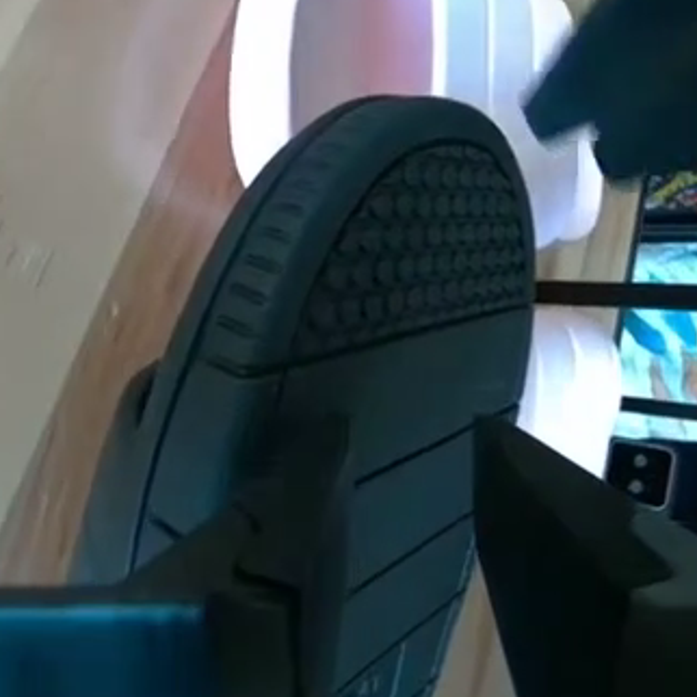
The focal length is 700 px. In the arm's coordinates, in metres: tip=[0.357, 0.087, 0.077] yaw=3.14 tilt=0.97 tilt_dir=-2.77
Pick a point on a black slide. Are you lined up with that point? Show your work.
Black slide: pixel (356, 319)
Where the gripper would land if it went straight down: (84, 401)
Offset right in the image ≈ -0.002 m
Offset up in the image ≈ 0.020 m
Image right, in the arm's axes = (cos(yaw), sin(yaw)) = (cos(3.14), sin(3.14)) = (-1.000, 0.002)
Image up, in the arm's axes = (-sin(yaw), cos(yaw)) = (-0.002, -1.000)
Move = offset right × image right + offset up × image up = -0.002 × (-1.000, 0.002) + 0.020 × (-0.002, -1.000) = (0.002, -0.020) m
New position = tip + move = (0.357, 0.087) + (0.002, -0.020) = (0.359, 0.067) m
Length of the move = √(0.002² + (-0.020)²) = 0.02010 m
Lined up (within 0.02 m)? 0.02010 ≥ 0.02, so no
